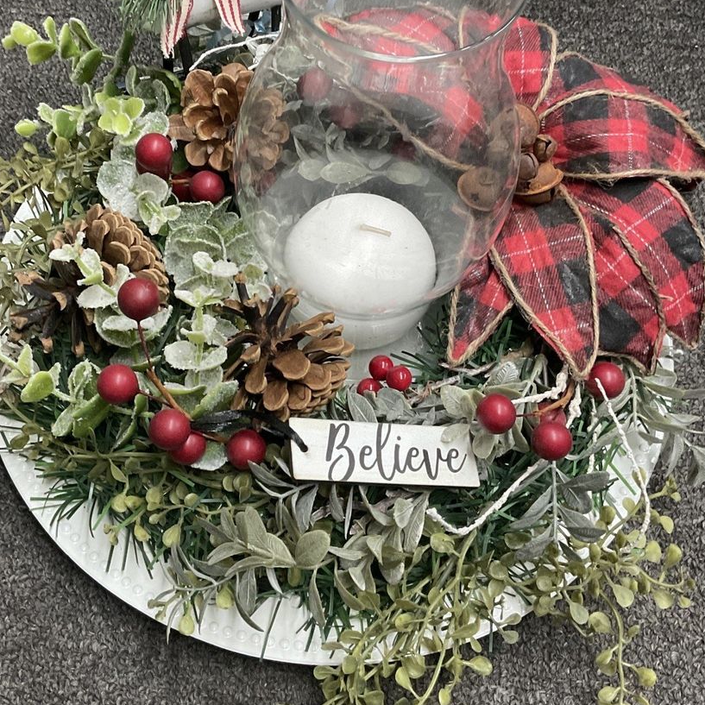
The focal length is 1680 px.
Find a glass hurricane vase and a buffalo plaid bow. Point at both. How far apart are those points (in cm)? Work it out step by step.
Glass hurricane vase: at (386, 104), depth ≈ 79.1 cm
Buffalo plaid bow: at (595, 208), depth ≈ 85.4 cm
Offset across the image ≈ 11.9 cm
Depth offset = 85.4 - 79.1 = 6.3 cm
Straight-line distance = sqrt(offset across the image^2 + depth offset^2) = sqrt(11.9^2 + 6.3^2) = 13.5 cm
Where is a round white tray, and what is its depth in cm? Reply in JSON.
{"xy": [228, 622], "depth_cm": 81.9}
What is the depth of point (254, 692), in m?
0.846
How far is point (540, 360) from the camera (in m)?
0.836
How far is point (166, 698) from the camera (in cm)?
84.7
